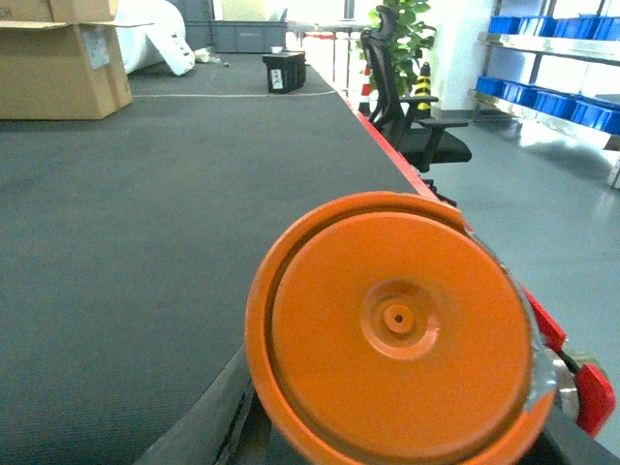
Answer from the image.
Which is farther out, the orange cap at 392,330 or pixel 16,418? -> I think pixel 16,418.
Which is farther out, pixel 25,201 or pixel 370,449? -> I think pixel 25,201.
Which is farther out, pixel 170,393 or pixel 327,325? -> I think pixel 170,393.
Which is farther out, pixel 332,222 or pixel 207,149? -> I think pixel 207,149.
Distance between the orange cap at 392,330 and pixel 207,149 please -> That's roughly 934 millimeters.
